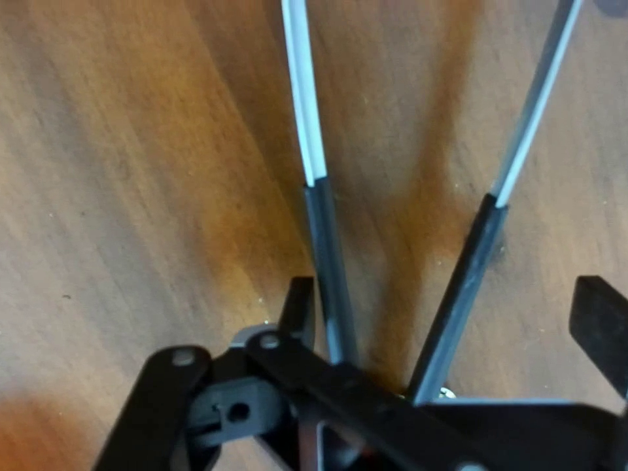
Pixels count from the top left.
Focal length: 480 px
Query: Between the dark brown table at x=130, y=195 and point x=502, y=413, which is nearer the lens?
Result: point x=502, y=413
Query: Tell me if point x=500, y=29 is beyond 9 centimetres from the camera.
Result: yes
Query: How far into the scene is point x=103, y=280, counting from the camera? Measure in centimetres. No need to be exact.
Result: 16
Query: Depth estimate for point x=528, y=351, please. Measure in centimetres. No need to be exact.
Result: 19
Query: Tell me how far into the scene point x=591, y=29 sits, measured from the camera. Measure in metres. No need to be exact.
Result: 0.16
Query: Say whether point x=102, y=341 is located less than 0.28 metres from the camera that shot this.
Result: yes
